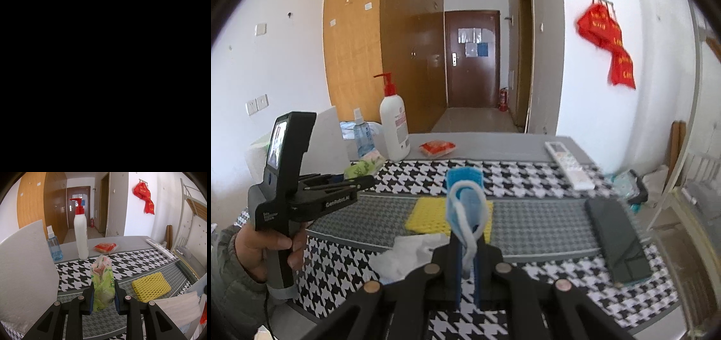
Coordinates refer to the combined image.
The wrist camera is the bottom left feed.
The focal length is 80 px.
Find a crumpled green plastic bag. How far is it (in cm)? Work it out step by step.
Location: (103, 282)
Endpoints: (93, 283), (114, 282)
Apparent size = √((114 - 93)² + (283 - 282)²) = 21 px
Real size ≈ 2.8 cm
Depth = focal length · real size / apparent size = 80 · 2.8 / 21 = 10.7 cm
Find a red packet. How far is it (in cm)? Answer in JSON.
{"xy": [105, 248], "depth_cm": 29.2}
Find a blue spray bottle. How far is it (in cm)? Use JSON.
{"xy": [54, 247], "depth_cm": 23.3}
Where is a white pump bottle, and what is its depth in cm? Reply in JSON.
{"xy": [81, 236], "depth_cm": 21.4}
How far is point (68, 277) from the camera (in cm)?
20.3
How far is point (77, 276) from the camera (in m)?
0.209
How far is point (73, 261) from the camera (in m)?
0.260
